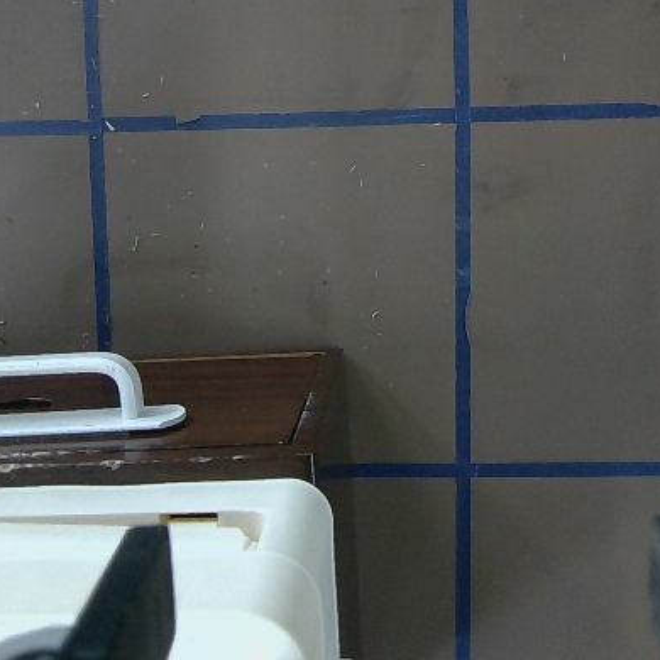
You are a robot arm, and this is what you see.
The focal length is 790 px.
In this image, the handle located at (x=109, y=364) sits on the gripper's left.
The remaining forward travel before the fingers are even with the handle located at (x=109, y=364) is 22.7cm.
